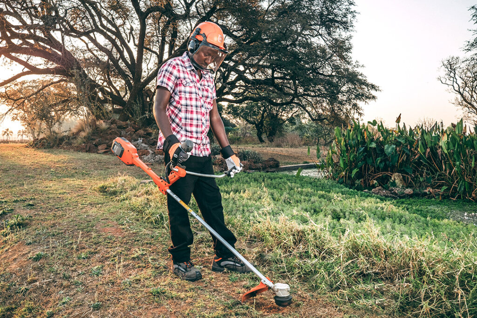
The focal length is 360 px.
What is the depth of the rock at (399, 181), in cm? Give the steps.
Edges: (394, 172), (401, 187)
True size ~ 31.4 cm
Size in pixels = sqrt((401 - 394)**2 + (187 - 172)**2) = 17 px
Depth = focal length * true size / size in pixels = 360 * 31.4 / 17 = 664.9 cm
